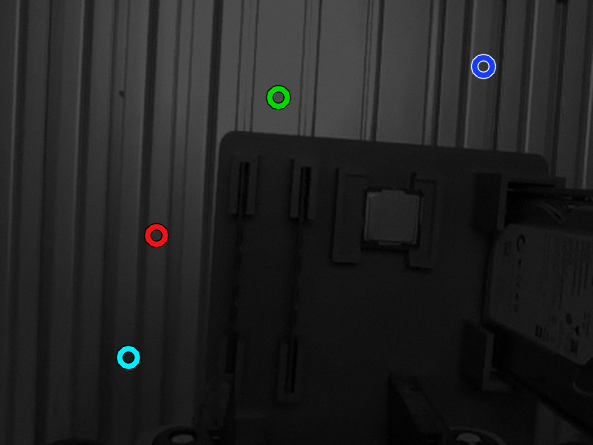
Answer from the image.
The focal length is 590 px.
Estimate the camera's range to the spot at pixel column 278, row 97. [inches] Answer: I'd say 14.4 in.
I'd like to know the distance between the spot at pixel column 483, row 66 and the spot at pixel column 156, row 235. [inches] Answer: My estimate is 9.1 in.
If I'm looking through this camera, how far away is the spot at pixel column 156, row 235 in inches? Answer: Around 14.4 in.
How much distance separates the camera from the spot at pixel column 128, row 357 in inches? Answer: Close to 14.6 in.
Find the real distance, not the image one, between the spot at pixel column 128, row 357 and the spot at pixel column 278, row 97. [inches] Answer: Around 7.5 in, point to point.
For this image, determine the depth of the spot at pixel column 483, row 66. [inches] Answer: 14.7 in.
